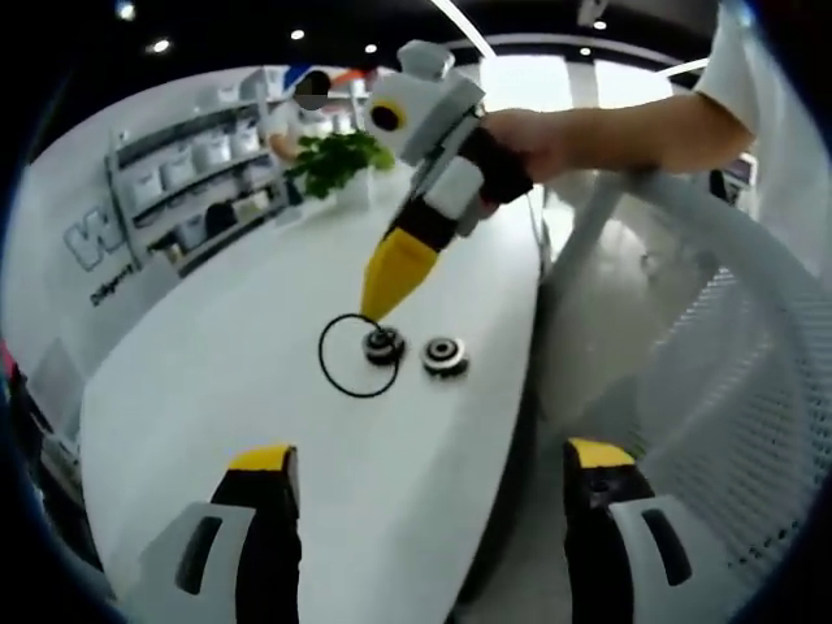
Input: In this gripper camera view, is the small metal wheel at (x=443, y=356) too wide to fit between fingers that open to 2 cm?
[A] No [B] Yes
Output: [B] Yes
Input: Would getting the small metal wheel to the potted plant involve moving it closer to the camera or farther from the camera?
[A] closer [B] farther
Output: [B] farther
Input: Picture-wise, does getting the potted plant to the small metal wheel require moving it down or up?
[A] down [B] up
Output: [A] down
